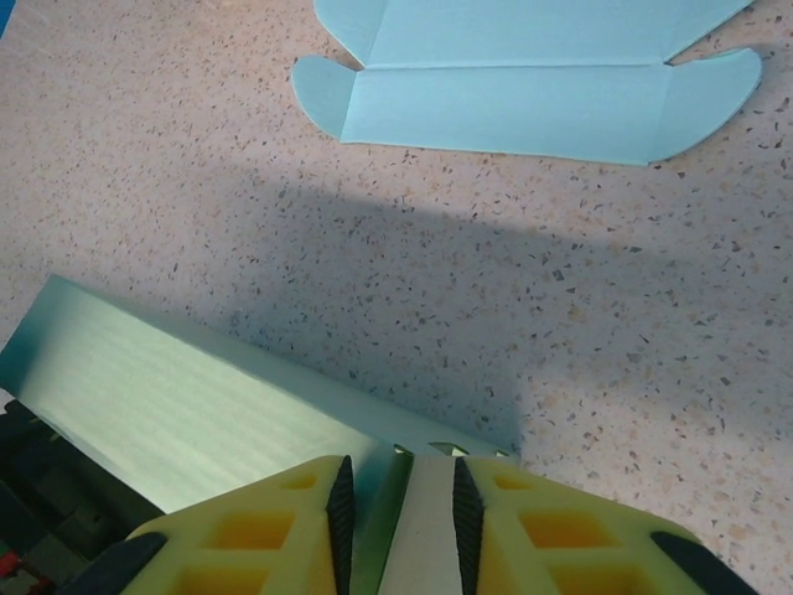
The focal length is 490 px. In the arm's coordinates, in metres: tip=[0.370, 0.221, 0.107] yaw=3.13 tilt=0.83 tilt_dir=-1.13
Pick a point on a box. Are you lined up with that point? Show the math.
Box: at (186, 396)
Where the gripper would land, going straight down: (405, 482)
Error right in the image ≈ -0.055 m
Error up in the image ≈ 0.018 m
Image right, in the arm's axes = (cos(yaw), sin(yaw)) = (cos(3.13), sin(3.13)) = (-1.000, 0.012)
Image up, in the arm's axes = (-sin(yaw), cos(yaw)) = (-0.012, -1.000)
Move = error right × image right + error up × image up = -0.055 × (-1.000, 0.012) + 0.018 × (-0.012, -1.000) = (0.055, -0.019) m
Goal = tip + move = (0.370, 0.221) + (0.055, -0.019) = (0.425, 0.202) m
Distance to move = √(0.055² + (-0.019)²) = 0.058 m
Lined up (within 0.02 m)? 0.058 ≥ 0.02, so no
